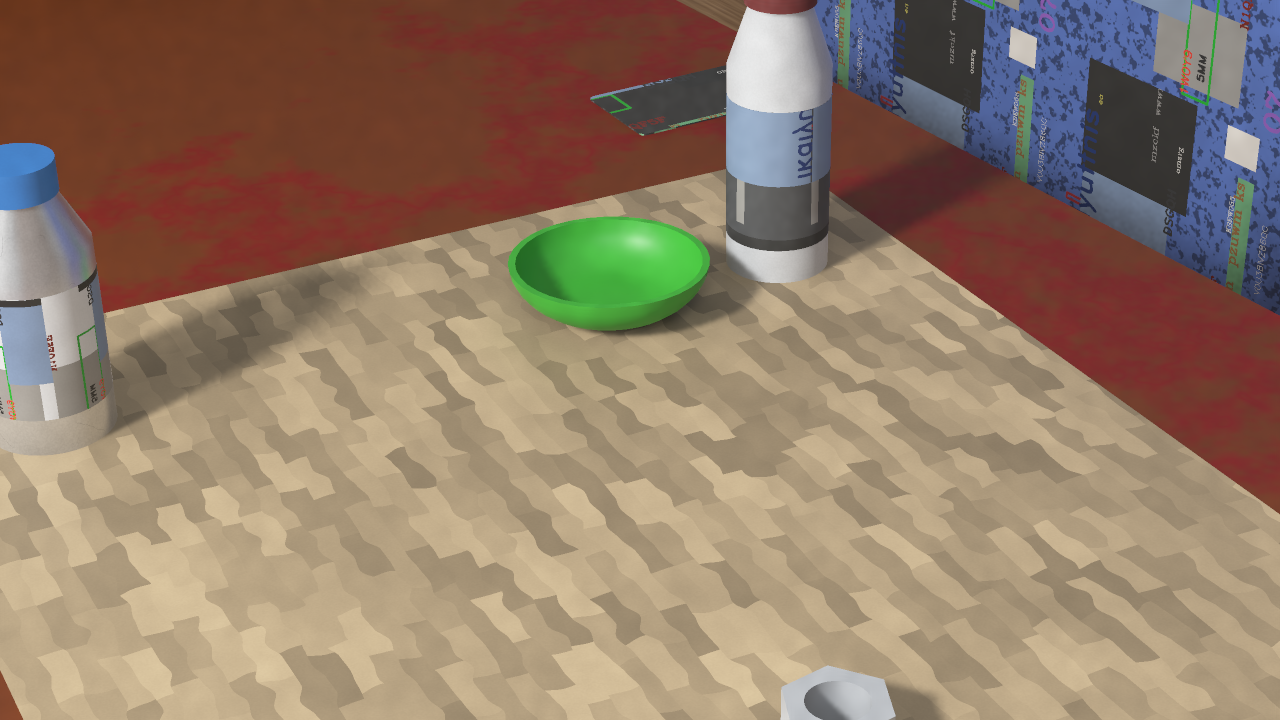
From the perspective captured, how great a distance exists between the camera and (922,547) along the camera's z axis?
2.725 feet

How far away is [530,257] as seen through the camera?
39.22 inches

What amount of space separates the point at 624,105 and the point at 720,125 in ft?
0.172

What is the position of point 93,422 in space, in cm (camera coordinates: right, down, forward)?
(-20.6, 2.3, 89.7)

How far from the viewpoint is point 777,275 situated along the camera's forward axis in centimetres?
100.5

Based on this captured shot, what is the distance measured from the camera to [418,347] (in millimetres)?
962

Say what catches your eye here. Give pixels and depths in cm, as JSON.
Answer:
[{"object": "card", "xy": [669, 101], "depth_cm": 117.7}]

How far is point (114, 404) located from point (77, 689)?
0.171 metres

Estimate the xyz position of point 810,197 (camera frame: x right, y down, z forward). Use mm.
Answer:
(71, -68, 992)

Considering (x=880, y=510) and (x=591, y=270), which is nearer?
(x=880, y=510)

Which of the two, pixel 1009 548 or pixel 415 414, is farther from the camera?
pixel 415 414

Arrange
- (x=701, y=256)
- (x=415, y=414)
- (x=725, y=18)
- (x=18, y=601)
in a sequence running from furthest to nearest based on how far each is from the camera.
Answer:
(x=725, y=18)
(x=701, y=256)
(x=415, y=414)
(x=18, y=601)

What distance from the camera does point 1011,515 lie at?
2.781ft

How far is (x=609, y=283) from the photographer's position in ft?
3.280

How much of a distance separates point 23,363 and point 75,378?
2.0 centimetres

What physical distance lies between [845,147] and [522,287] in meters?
0.233

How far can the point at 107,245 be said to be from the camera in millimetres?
1048

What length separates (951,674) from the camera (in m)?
0.767
